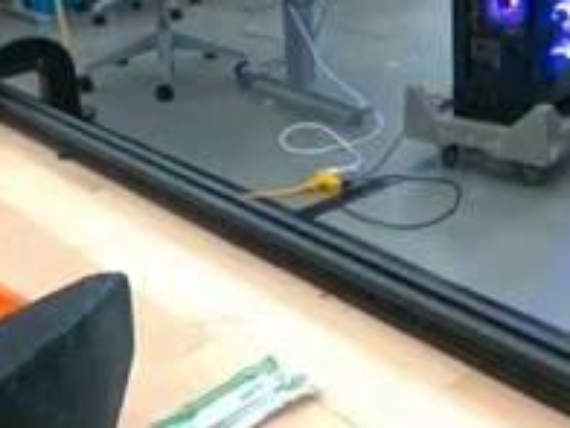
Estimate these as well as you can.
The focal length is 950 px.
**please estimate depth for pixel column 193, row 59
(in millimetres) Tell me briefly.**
The distance between the lens and pixel column 193, row 59 is 3488 mm.

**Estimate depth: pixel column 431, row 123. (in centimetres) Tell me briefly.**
Pixel column 431, row 123 is at a depth of 243.1 cm.

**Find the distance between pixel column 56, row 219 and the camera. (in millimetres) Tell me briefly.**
From the viewpoint of this photo, pixel column 56, row 219 is 575 mm away.

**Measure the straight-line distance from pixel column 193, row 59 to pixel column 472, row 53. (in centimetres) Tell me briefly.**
distance from pixel column 193, row 59 to pixel column 472, row 53 is roughly 141.7 cm

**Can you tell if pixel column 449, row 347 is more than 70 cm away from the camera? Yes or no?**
no

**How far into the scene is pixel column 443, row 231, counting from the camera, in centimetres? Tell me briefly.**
Pixel column 443, row 231 lies at roughly 206.9 cm from the camera.

